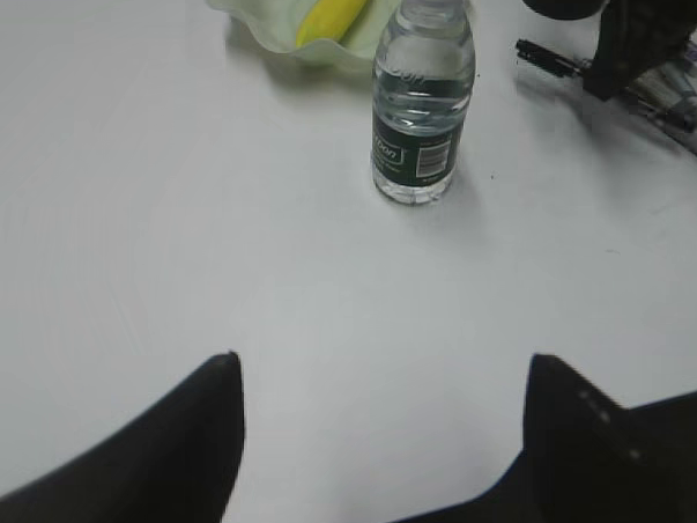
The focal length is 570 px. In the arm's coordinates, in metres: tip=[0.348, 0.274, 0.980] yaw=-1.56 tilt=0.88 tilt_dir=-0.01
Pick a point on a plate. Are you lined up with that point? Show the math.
Plate: at (260, 20)
Spot straight below the gripper: (366, 503)
Error right in the image ≈ -0.092 m
Error up in the image ≈ 0.366 m
Image right, in the arm's axes = (cos(yaw), sin(yaw)) = (cos(-1.56), sin(-1.56)) = (0.011, -1.000)
Image up, in the arm's axes = (-sin(yaw), cos(yaw)) = (1.000, 0.011)
Move = error right * image right + error up * image up = -0.092 * (0.011, -1.000) + 0.366 * (1.000, 0.011) = (0.365, 0.096) m
Goal = tip + move = (0.348, 0.274) + (0.365, 0.096) = (0.713, 0.370) m
Length of the move = sqrt(0.365^2 + 0.096^2) = 0.377 m
Lined up (within 0.02 m)? 0.377 >= 0.02, so no
